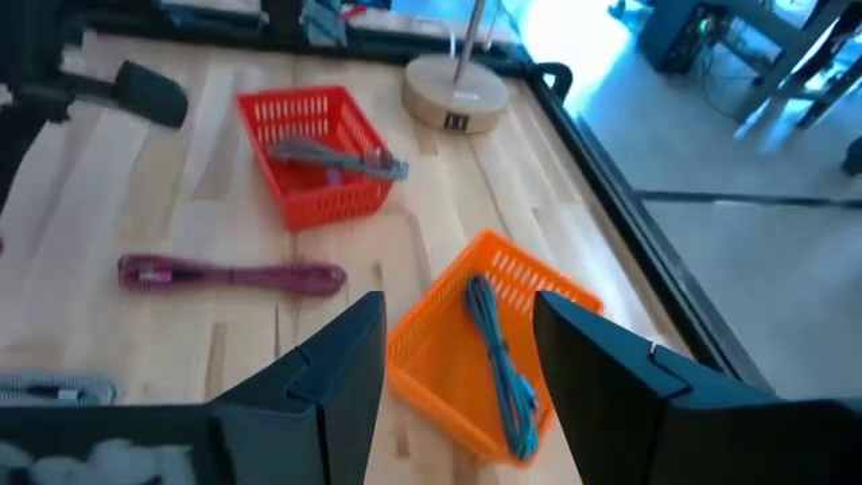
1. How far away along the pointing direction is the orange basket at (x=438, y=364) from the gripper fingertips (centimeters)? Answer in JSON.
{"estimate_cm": 18.6}
